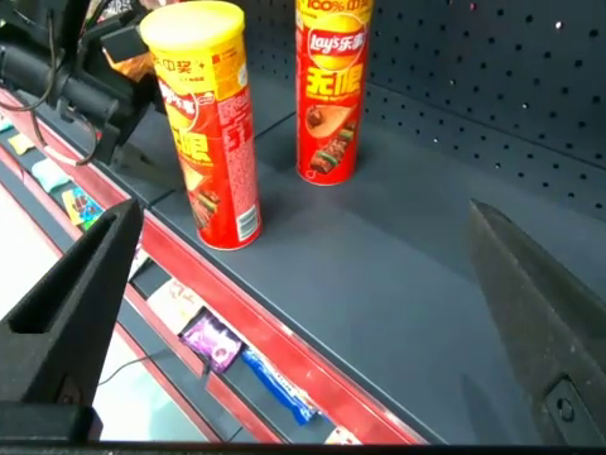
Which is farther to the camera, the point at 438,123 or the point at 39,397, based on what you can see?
the point at 438,123

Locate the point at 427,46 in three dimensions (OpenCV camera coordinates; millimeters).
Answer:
(129, -190, 451)

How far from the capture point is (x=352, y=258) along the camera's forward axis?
0.397 meters

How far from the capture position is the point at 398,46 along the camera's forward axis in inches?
18.60

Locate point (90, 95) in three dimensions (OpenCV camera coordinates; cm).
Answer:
(-19.6, -12.1, 36.6)

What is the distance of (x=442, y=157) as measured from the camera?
50.4 centimetres

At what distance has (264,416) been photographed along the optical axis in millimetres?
688

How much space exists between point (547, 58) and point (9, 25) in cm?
48.0

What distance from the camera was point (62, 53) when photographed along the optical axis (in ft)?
1.157

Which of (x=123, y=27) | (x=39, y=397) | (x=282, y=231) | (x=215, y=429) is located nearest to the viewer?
(x=39, y=397)

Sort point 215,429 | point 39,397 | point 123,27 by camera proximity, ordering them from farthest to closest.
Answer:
point 215,429 → point 123,27 → point 39,397

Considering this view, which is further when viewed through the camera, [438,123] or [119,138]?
[438,123]

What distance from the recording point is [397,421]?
11.83 inches

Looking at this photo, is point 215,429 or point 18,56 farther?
point 215,429

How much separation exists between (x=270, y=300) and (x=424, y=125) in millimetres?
288

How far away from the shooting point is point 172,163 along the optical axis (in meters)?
0.499

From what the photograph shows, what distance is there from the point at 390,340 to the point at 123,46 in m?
0.326

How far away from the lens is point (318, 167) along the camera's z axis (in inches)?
17.78

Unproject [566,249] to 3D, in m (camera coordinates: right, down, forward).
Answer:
(0.241, 0.021, 0.407)

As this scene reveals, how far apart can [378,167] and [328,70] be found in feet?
0.510

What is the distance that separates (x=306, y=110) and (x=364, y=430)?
28.4 cm

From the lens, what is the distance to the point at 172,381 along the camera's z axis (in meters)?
1.109

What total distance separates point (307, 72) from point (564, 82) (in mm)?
228
